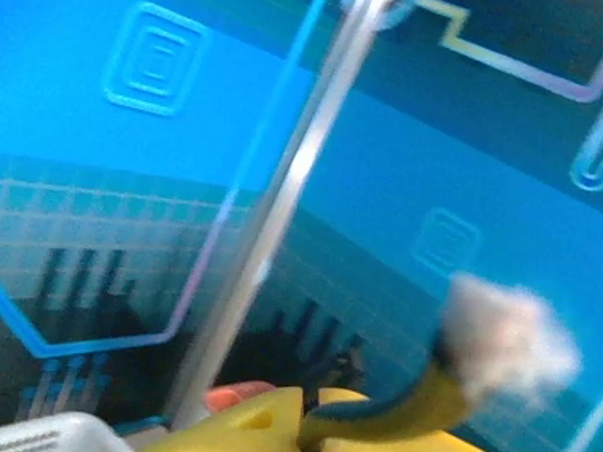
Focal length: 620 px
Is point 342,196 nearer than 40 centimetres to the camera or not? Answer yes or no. No.
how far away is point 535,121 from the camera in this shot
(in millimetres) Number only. 716
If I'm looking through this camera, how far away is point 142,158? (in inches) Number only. 28.8
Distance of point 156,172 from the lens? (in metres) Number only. 0.756
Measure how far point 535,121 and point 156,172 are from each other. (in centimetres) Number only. 45.5
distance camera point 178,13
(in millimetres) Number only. 663
